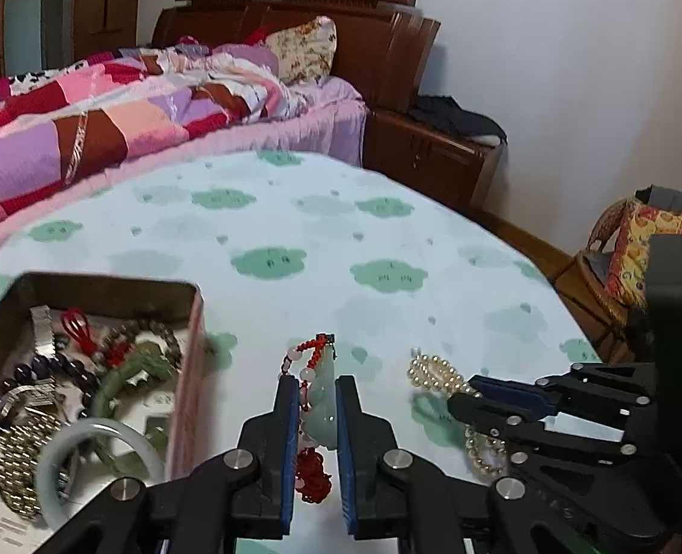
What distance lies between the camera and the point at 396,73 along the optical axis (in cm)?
142.3

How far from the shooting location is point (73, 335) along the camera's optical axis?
0.198 metres

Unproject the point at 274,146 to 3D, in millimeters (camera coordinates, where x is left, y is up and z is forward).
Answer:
(203, 411, 1096)

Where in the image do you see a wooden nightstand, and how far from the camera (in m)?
(429, 159), 1.401 m

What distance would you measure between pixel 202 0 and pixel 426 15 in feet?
4.968

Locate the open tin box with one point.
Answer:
[183, 393]

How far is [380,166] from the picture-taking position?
1542mm

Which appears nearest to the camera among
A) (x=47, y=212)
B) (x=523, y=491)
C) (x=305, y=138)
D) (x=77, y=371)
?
(x=523, y=491)

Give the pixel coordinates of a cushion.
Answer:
[633,256]

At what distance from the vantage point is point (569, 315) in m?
0.323

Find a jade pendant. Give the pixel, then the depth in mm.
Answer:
(319, 407), 115 mm

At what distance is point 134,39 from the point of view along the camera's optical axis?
2.472 meters

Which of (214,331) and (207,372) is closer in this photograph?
(207,372)

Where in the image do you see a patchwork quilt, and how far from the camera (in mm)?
(68, 142), 630 mm

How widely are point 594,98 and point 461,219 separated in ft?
4.643

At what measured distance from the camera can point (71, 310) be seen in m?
0.198

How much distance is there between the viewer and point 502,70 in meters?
1.368

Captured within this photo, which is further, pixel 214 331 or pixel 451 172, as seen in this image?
pixel 451 172

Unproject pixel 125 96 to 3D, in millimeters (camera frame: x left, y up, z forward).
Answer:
(623, 545, 861)

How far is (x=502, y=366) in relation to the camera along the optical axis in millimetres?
264

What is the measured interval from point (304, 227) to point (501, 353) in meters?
0.221

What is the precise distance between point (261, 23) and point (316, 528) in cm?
215.7
